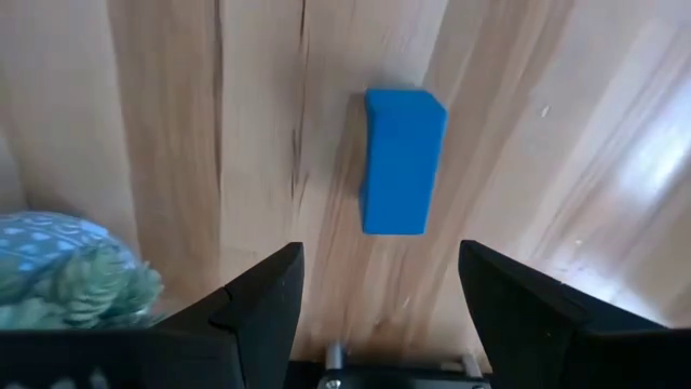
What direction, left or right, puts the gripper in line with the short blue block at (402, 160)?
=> right
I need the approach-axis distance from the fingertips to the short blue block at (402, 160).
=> approx. 47mm
